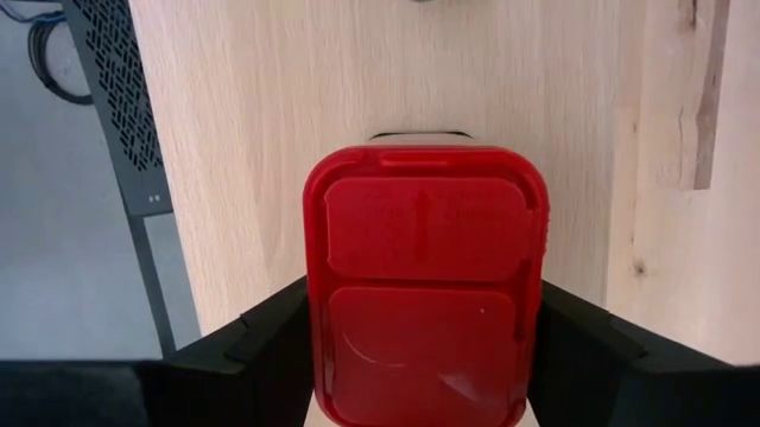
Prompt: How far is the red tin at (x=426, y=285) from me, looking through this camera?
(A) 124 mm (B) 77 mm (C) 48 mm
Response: B

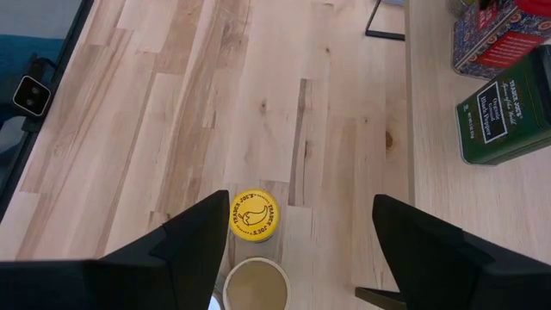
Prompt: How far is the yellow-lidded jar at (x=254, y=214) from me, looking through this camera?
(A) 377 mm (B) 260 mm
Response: B

